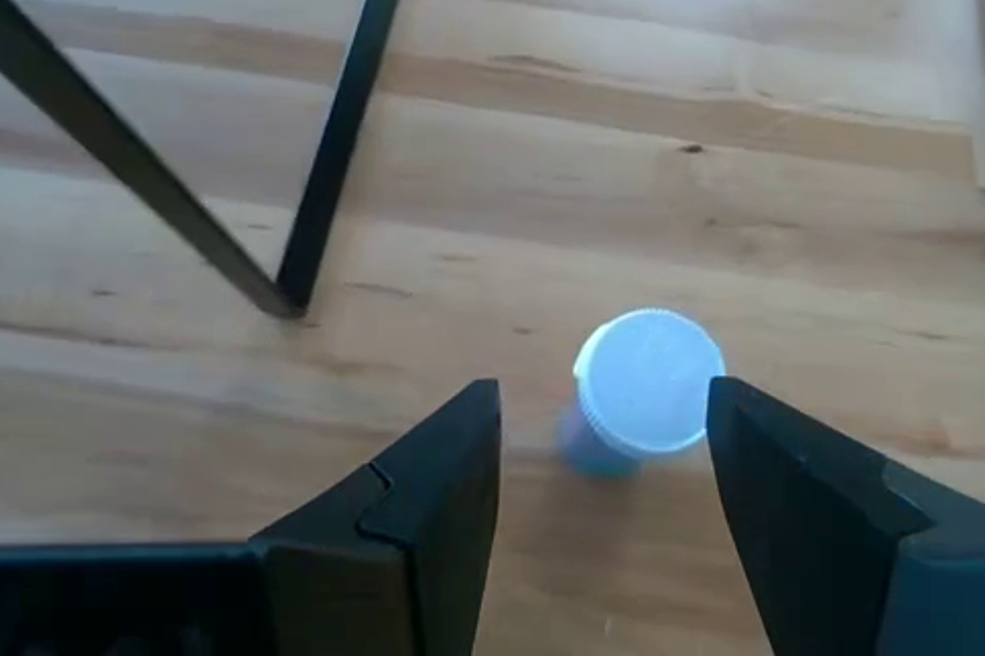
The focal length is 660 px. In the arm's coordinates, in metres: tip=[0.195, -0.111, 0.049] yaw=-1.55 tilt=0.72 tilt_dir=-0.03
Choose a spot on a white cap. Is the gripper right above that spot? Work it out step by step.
White cap: at (648, 382)
Where the gripper would land: (613, 408)
Gap right in the picture ≈ 0.006 m
Gap up in the picture ≈ 0.005 m
Picture right, in the arm's axes = (cos(yaw), sin(yaw)) = (cos(-1.55), sin(-1.55)) = (0.021, -1.000)
Picture up, in the arm's axes = (-sin(yaw), cos(yaw)) = (1.000, 0.021)
Move = gap right * picture right + gap up * picture up = 0.006 * (0.021, -1.000) + 0.005 * (1.000, 0.021) = (0.005, -0.006) m
Goal = tip + move = (0.195, -0.111) + (0.005, -0.006) = (0.200, -0.117) m
Length of the move = sqrt(0.005^2 + (-0.006)^2) = 0.008 m
Lined up (within 0.02 m)? 0.008 < 0.02, so yes
